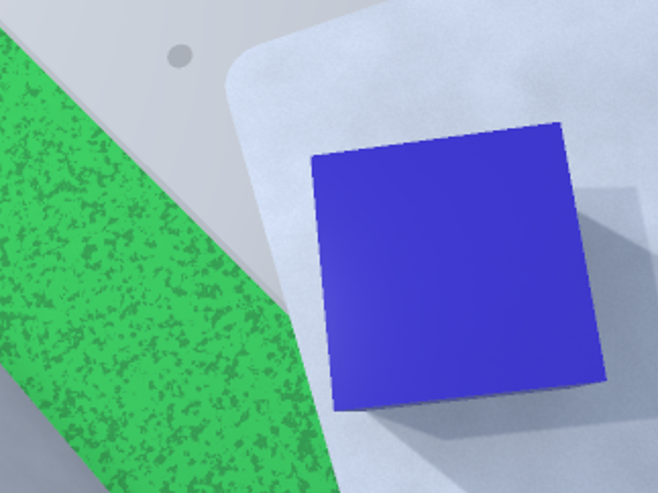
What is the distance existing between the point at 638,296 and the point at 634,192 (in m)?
0.030

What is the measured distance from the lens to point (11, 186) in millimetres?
1095

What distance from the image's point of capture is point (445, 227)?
17.7 centimetres

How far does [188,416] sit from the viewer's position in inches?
39.29

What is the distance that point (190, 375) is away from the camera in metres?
1.007

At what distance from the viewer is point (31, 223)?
108.0cm

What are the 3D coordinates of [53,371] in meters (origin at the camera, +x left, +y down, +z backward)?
(0.340, 0.154, -1.035)

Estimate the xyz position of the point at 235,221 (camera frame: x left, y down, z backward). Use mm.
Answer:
(28, -8, -245)

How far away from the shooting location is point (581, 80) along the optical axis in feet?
0.776

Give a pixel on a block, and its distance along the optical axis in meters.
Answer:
[453,269], 0.175 meters

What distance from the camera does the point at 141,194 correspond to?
1064 mm

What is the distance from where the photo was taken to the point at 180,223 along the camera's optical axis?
3.439 feet
